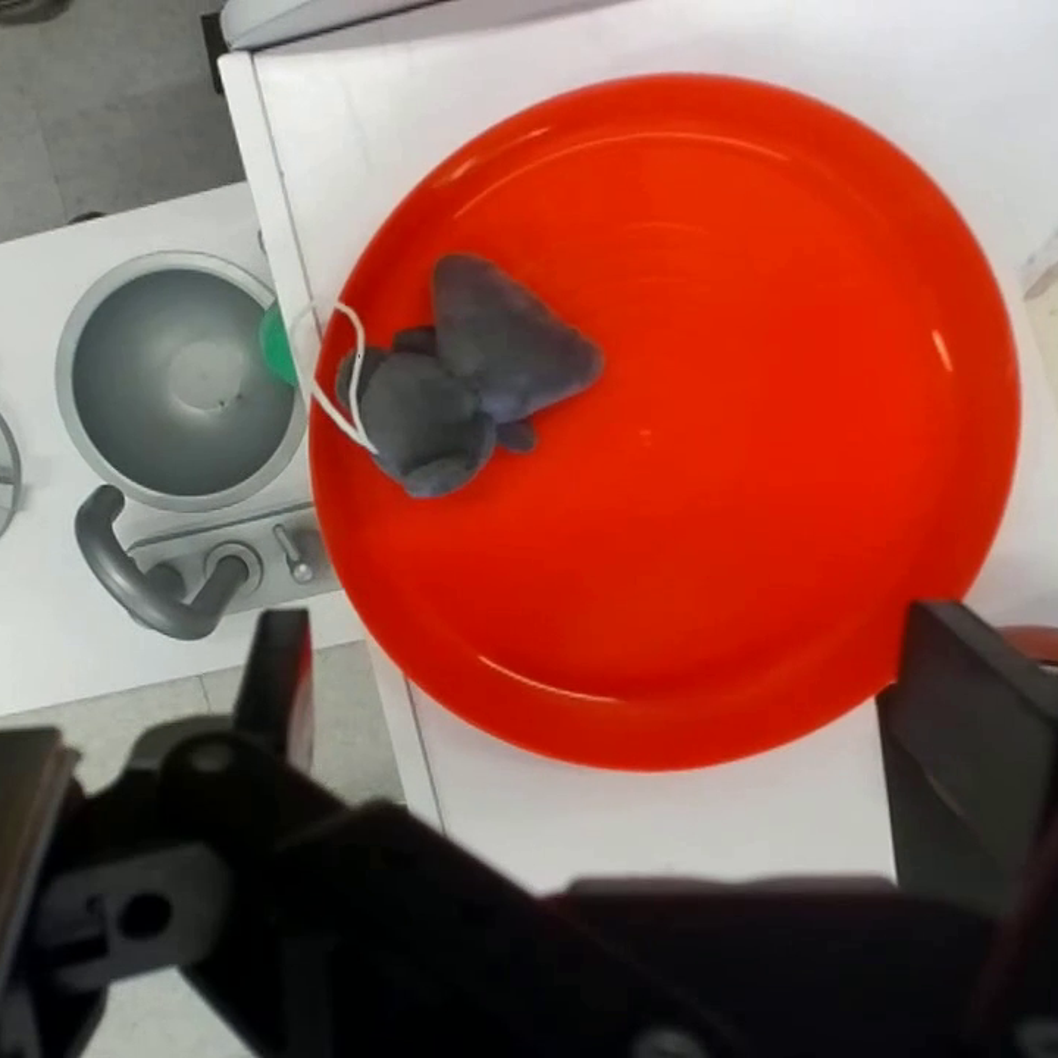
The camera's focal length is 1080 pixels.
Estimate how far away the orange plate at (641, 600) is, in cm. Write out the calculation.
Physical size ~ 18.1 cm
Edge pixels: (591, 762), (746, 82)
Size in the image = sqrt((746 - 591)**2 + (762 - 82)**2) = 697 px
Depth = focal length * physical size / size in the image = 1080 * 18.1 / 697 = 28.0 cm
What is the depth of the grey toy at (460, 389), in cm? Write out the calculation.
Physical size ~ 5.8 cm
Edge pixels: (390, 475), (535, 298)
Size in the image = sqrt((535 - 390)**2 + (475 - 298)**2) = 229 px
Depth = focal length * physical size / size in the image = 1080 * 5.8 / 229 = 27.4 cm
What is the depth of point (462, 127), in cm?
28.7
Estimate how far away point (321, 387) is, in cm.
27.9
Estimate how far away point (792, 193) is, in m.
0.281
